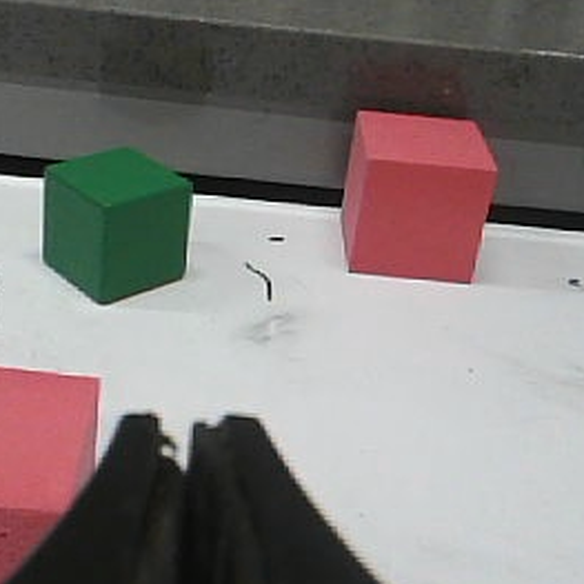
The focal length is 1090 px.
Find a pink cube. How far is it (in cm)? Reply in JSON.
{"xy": [418, 185], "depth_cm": 49.7}
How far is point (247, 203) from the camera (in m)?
0.58
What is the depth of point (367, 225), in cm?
50.9
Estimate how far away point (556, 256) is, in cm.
55.7
